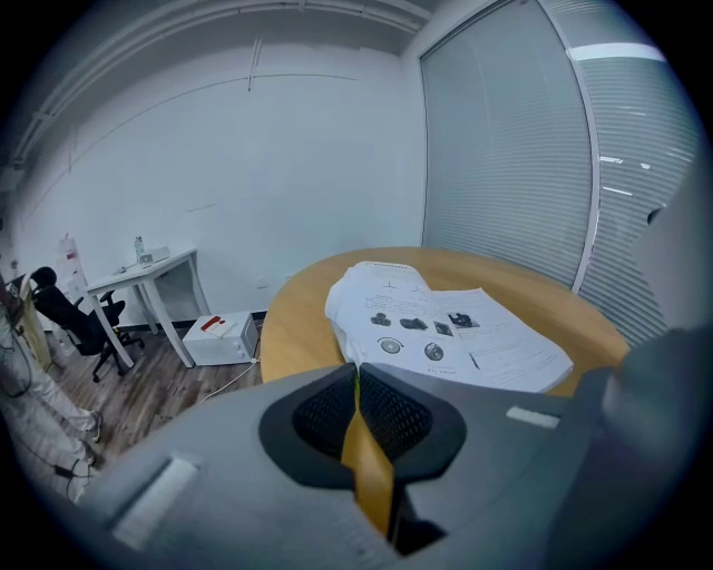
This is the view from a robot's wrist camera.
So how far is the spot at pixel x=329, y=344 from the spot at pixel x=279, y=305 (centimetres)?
16.0 cm
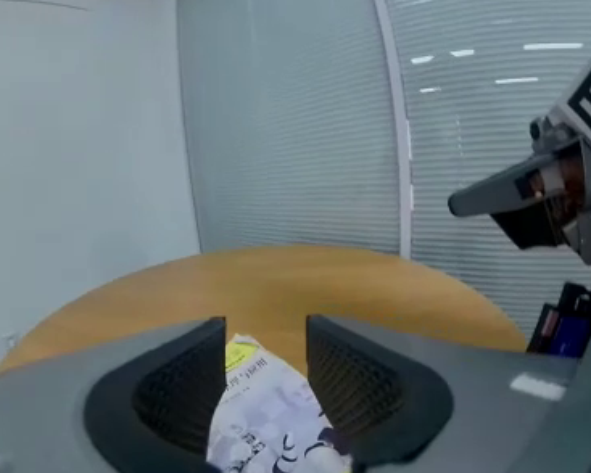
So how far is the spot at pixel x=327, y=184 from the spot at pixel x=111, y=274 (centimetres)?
131.6 cm
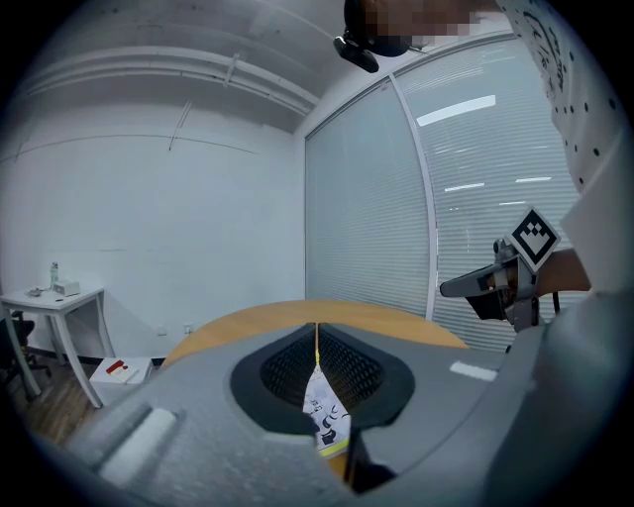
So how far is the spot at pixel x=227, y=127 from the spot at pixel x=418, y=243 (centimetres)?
215.8 cm
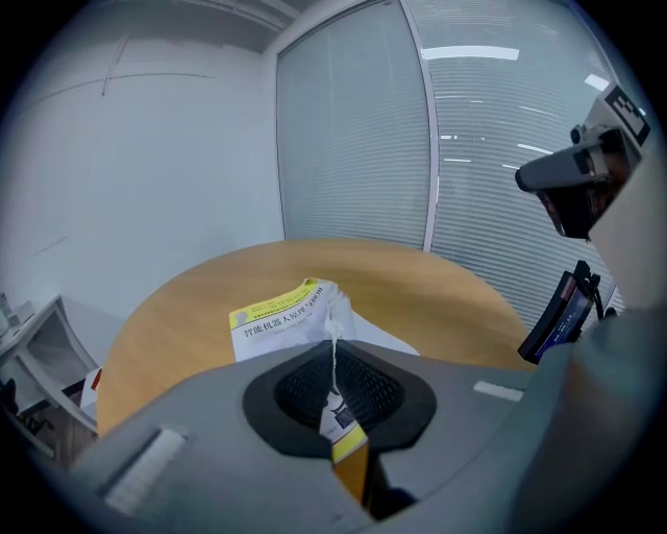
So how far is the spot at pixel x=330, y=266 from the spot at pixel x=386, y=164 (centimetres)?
61.0 cm
